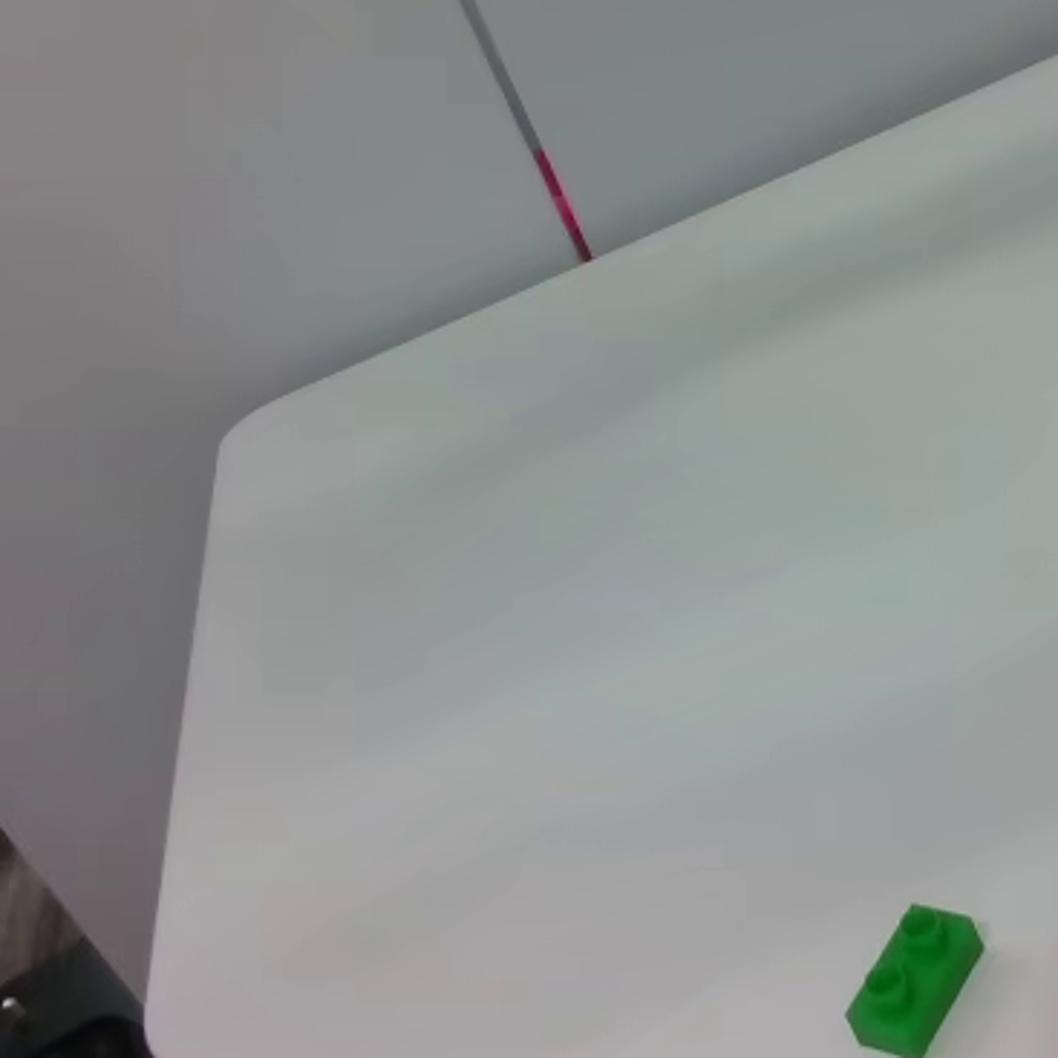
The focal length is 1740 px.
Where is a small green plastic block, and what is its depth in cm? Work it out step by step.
Pixel: (906, 998)
Edge pixels: (879, 961), (951, 1002)
Span in pixels = √((951 - 879)² + (1002 - 961)²) = 83 px
Actual span ≈ 1.7 cm
Depth = focal length × actual span / span in pixels = 1740 × 1.7 / 83 = 35.6 cm
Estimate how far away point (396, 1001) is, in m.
0.437
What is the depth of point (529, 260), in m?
0.822
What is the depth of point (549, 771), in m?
0.493
